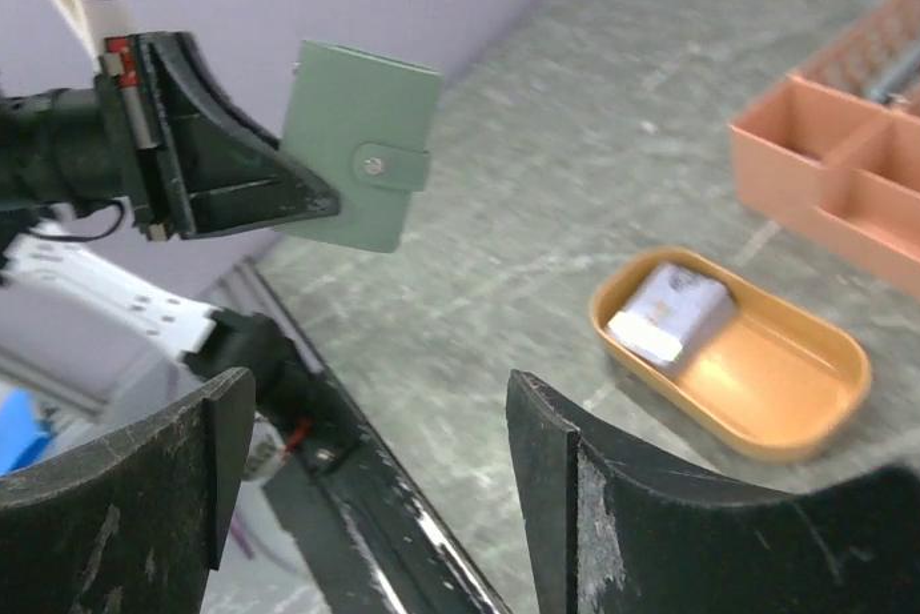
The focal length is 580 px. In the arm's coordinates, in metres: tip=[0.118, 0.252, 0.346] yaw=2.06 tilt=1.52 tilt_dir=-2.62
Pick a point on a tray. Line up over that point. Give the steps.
Tray: at (774, 384)
Going straight down, the gripper lands at: (618, 609)
Gap right in the image ≈ 0.143 m
Gap up in the image ≈ 0.138 m
Image right, in the arm's axes = (cos(yaw), sin(yaw)) = (cos(2.06), sin(2.06)) = (-0.470, 0.883)
Image up, in the arm's axes = (-sin(yaw), cos(yaw)) = (-0.883, -0.470)
Move = gap right × image right + gap up × image up = 0.143 × (-0.470, 0.883) + 0.138 × (-0.883, -0.470) = (-0.189, 0.061) m
Target = tip + move = (0.118, 0.252) + (-0.189, 0.061) = (-0.071, 0.313) m
Distance to move = √((-0.189)² + 0.061²) = 0.199 m
Lined up already (within 0.02 m)? 0.199 ≥ 0.02, so no
